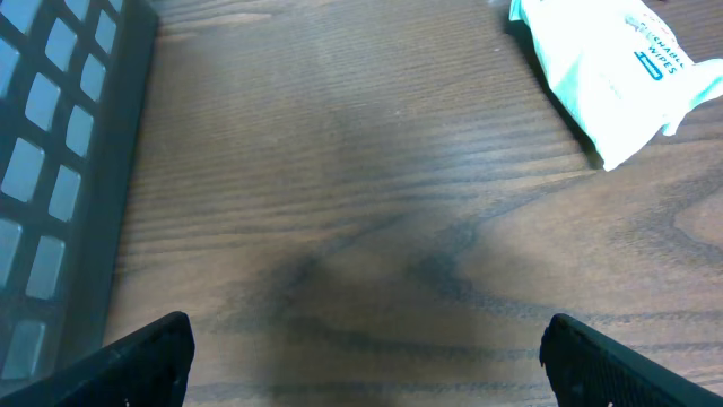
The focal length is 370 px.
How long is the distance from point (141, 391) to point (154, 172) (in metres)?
0.189

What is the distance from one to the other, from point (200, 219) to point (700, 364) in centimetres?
25.4

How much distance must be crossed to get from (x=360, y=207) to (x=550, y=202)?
0.326 feet

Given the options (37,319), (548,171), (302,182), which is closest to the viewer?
(37,319)

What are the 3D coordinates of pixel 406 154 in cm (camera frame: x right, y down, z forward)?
(2.4, -2.9, 21.3)

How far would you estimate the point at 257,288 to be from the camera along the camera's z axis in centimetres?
19.6

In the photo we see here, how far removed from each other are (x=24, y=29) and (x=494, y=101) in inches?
9.35

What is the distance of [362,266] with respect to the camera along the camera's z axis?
192mm

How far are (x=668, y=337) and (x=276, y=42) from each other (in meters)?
0.284

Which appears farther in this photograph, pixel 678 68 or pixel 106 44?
pixel 106 44

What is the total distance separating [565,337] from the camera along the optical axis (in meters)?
0.082

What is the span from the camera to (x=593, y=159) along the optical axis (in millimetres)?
194

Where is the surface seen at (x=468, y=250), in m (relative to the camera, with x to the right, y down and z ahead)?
(0.053, 0.024, 0.186)

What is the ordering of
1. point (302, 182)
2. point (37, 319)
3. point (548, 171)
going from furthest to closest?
point (302, 182)
point (548, 171)
point (37, 319)

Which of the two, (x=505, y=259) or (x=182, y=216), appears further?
(x=182, y=216)

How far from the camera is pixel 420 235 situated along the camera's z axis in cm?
19.3

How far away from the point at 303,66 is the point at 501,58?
13.0 centimetres

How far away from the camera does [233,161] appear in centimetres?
23.0

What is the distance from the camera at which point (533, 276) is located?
176 millimetres

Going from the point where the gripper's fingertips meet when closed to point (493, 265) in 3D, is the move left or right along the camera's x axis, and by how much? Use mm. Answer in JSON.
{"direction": "right", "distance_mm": 65}

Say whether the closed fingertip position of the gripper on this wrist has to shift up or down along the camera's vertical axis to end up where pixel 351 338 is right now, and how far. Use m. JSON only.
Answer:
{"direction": "down", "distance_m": 0.032}

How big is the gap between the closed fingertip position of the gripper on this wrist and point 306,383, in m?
0.098

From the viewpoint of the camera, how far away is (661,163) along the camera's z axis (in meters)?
0.188

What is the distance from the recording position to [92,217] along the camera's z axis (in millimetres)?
196

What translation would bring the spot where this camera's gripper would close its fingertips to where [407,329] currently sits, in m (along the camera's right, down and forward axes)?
(0.022, 0.027, 0.081)

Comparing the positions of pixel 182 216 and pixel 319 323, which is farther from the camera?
pixel 182 216

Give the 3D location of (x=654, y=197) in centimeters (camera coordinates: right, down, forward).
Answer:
(14.6, -0.3, 18.2)
